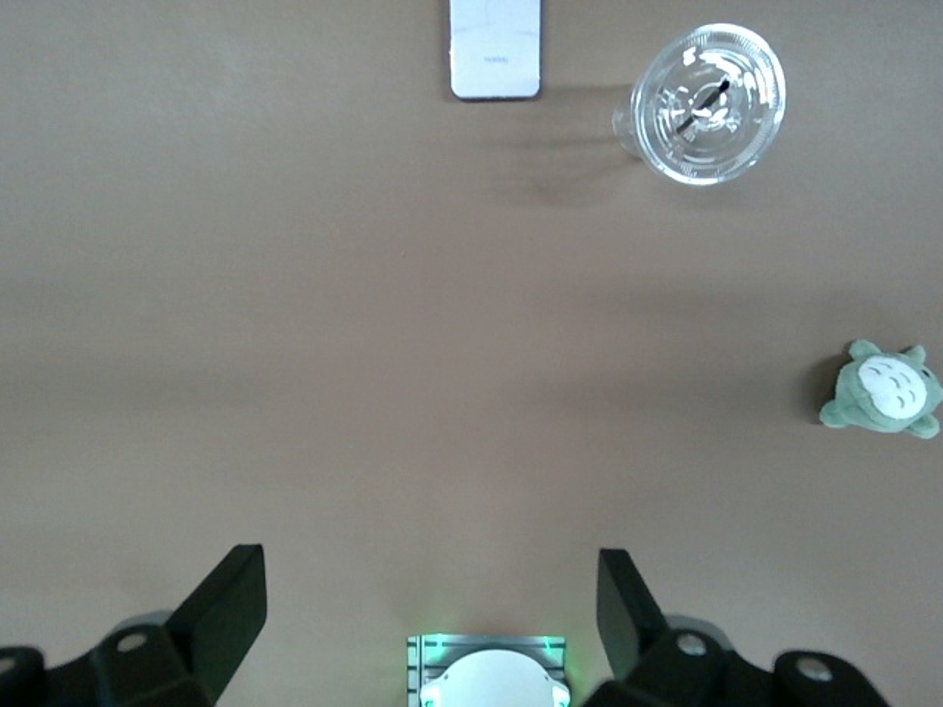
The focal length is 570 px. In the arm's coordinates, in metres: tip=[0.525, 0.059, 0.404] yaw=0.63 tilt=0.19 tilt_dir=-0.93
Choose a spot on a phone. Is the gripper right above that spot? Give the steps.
Phone: pixel (495, 33)
Where the gripper would land: (458, 290)
Gap right in the picture ≈ 0.036 m
Gap up in the picture ≈ 0.220 m
Picture right, in the arm's axes = (cos(yaw), sin(yaw)) = (cos(0.63), sin(0.63)) = (0.808, 0.589)
Picture up, in the arm's axes = (-sin(yaw), cos(yaw)) = (-0.589, 0.808)
Move = gap right × picture right + gap up × picture up = 0.036 × (0.808, 0.589) + 0.220 × (-0.589, 0.808) = (-0.100, 0.199) m
Goal = tip + move = (0.525, 0.059) + (-0.100, 0.199) = (0.425, 0.258) m
Distance to move = √((-0.100)² + 0.199²) = 0.223 m
Lined up (within 0.02 m)? 0.223 ≥ 0.02, so no
